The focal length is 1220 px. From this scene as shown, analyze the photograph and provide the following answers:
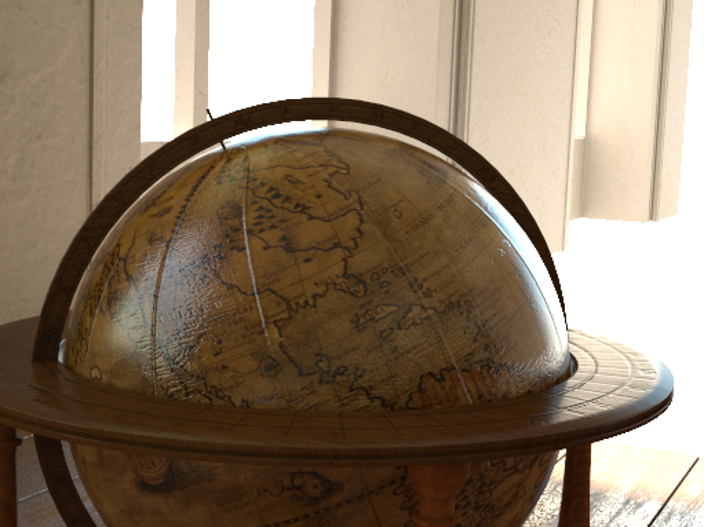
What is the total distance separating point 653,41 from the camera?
16512 millimetres

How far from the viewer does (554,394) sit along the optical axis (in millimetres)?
1950

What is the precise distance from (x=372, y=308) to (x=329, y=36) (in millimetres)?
8234

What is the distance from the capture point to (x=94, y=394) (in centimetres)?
187

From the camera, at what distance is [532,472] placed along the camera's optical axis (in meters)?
2.02

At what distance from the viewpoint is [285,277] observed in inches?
73.0

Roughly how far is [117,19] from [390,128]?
402 centimetres

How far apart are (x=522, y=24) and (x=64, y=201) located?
6429 mm

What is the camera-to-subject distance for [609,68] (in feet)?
55.2

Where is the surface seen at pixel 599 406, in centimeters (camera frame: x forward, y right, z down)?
(187, 39, 22)

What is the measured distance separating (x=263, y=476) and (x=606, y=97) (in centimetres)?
1572

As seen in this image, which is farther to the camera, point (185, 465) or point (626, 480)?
point (626, 480)

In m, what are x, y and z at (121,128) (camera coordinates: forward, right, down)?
(6.06, -1.11, -0.65)

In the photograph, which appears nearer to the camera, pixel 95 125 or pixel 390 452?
pixel 390 452

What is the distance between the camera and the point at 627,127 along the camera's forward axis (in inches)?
661

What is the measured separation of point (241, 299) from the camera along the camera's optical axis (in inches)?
73.0

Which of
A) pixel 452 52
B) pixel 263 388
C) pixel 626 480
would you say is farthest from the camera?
pixel 452 52

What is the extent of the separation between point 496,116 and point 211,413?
910 cm

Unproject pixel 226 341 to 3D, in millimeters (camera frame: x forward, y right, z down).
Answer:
(1841, -184, 117)

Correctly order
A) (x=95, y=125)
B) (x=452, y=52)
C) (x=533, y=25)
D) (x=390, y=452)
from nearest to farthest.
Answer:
(x=390, y=452) < (x=95, y=125) < (x=452, y=52) < (x=533, y=25)

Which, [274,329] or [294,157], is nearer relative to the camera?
[274,329]

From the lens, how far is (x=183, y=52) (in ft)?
27.0

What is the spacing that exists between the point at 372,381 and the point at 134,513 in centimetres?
46
